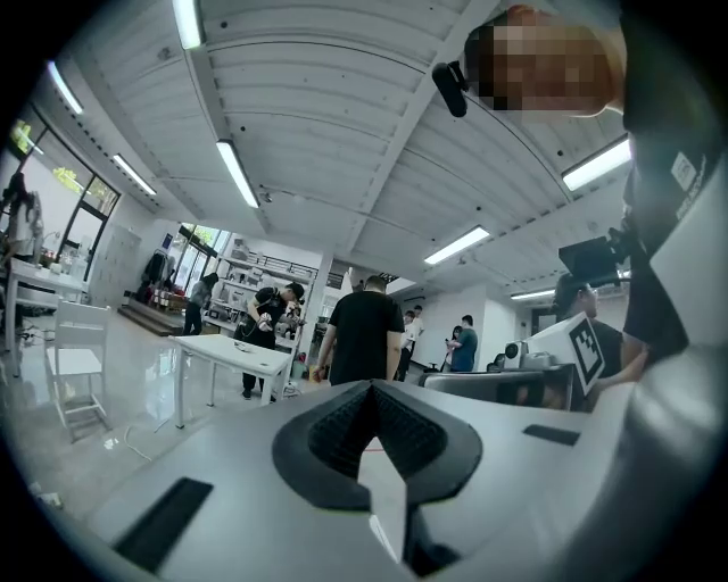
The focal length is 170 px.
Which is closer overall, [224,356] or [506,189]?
[224,356]

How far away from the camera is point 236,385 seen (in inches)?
72.05

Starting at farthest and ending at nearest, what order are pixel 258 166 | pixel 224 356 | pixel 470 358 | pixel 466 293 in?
pixel 466 293
pixel 470 358
pixel 258 166
pixel 224 356

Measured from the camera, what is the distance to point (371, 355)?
39.83 inches

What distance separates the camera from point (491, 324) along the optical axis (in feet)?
10.95

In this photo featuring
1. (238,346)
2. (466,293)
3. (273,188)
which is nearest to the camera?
(238,346)

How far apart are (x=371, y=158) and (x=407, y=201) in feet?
2.42

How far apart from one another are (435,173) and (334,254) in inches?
102.90

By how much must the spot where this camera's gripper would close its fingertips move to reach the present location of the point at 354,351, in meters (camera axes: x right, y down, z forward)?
(-0.095, 0.289, 0.913)

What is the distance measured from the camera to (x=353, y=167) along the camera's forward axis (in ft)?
5.58

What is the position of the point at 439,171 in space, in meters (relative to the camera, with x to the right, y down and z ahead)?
(0.746, -1.319, 1.497)

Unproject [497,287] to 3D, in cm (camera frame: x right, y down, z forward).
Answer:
(307.7, -21.9, 354.2)

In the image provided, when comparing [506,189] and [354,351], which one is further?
[506,189]

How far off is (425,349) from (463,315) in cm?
160.9

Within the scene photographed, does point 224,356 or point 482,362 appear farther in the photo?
point 482,362

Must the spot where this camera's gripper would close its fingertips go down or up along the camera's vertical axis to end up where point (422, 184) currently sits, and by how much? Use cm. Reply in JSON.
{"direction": "up", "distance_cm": 134.2}

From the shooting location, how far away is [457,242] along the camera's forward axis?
2.00m

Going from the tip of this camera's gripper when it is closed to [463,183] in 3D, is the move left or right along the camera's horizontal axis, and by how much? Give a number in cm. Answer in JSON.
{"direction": "right", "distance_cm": 103.2}

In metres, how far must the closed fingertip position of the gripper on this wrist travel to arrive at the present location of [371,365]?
0.96

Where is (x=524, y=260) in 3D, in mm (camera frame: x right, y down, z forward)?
(2824, -640, 2442)

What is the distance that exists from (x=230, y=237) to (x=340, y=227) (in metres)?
6.35

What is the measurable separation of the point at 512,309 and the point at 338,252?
4.51m

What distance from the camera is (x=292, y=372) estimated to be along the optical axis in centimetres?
284.3

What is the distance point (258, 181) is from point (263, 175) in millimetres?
186

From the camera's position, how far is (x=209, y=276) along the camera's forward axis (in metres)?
2.37

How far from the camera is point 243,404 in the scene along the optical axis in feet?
4.96

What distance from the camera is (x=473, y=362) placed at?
2.62 meters
